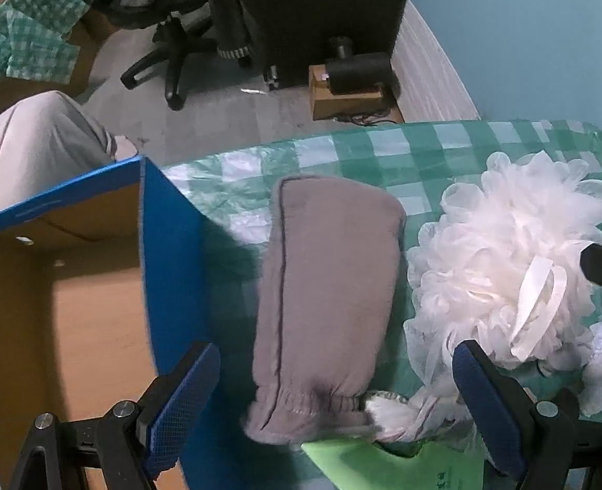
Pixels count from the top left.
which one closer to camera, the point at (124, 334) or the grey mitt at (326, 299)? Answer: the grey mitt at (326, 299)
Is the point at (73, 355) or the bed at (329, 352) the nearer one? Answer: I can't tell, because I don't see any bed.
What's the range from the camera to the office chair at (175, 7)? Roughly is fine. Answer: about 74 cm
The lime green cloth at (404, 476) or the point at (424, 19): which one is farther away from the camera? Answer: the point at (424, 19)
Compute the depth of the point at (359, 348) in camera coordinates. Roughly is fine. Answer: about 19 cm
